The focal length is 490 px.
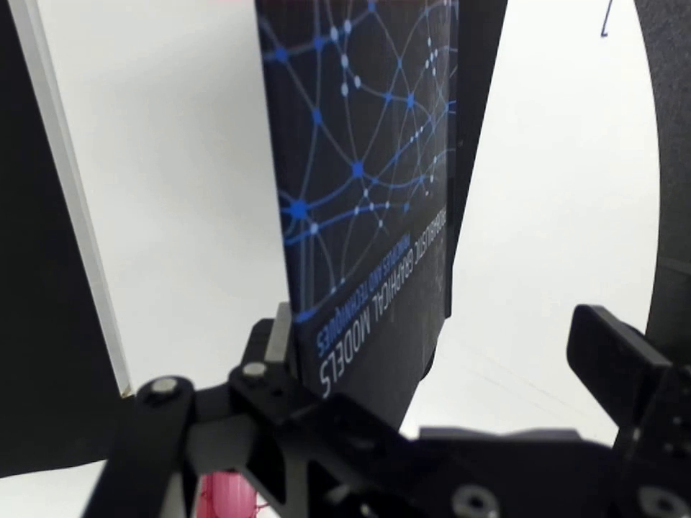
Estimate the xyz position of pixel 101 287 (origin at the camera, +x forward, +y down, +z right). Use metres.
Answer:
(0.255, 0.015, -0.128)

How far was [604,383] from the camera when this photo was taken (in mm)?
142

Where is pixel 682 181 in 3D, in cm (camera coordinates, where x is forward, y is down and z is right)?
(210.3, -32.7, 141.8)

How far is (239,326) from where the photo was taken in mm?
306

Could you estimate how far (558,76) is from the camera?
0.400 m

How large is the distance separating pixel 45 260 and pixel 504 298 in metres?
0.362

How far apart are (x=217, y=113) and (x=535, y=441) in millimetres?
228

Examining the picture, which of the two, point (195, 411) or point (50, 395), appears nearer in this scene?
point (195, 411)

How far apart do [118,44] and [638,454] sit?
250 mm

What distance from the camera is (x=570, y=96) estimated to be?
41.7cm

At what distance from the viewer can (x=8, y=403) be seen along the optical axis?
0.249 meters

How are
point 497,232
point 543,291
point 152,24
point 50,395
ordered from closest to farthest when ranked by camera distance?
point 152,24, point 50,395, point 497,232, point 543,291

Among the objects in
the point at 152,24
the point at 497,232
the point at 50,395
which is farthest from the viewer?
the point at 497,232

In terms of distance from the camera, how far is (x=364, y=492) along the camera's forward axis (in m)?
0.078

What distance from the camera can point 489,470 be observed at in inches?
3.24

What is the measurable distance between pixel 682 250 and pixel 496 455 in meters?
2.695

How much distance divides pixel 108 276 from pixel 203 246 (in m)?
0.052

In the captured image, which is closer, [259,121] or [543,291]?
[259,121]

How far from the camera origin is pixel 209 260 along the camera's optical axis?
283 millimetres

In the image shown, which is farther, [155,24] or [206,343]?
[206,343]

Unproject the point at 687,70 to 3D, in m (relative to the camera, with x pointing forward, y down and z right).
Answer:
(1.872, -0.707, 1.281)

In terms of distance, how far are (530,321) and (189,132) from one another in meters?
0.371

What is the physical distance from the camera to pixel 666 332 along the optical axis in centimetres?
252.4
